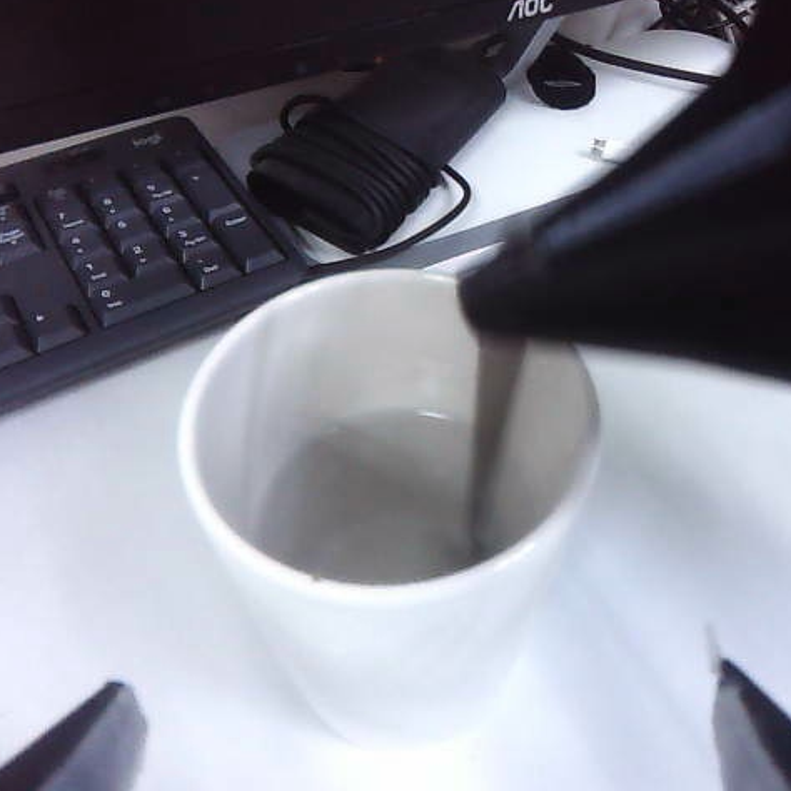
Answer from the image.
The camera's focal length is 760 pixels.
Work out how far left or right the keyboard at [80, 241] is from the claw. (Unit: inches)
The arm's lateral step to align the jaws with the keyboard at [80, 241] is 6.4 in left.

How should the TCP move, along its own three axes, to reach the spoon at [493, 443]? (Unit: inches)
The TCP reaches the spoon at [493, 443] after a tool-frame translation of 0.3 in right, 1.2 in down and 4.2 in forward.

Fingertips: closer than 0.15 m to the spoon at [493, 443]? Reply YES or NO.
YES

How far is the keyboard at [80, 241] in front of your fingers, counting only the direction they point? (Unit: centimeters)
Only counting the approach direction, the keyboard at [80, 241] is forward of the fingertip plane by 23.8 cm.

